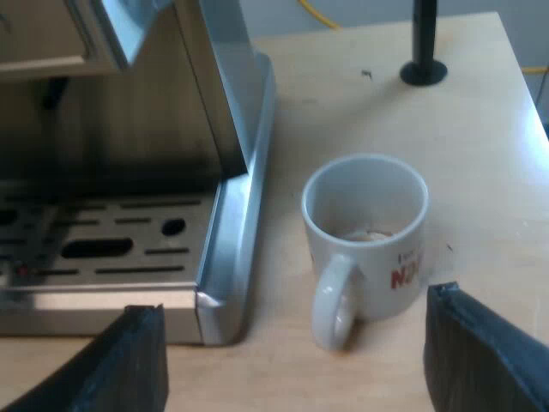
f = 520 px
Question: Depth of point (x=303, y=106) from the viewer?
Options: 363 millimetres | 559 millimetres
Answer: 559 millimetres

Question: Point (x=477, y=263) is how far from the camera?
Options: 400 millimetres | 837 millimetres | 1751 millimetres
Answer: 400 millimetres

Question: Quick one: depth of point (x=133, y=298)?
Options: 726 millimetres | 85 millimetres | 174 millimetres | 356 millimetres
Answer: 356 millimetres

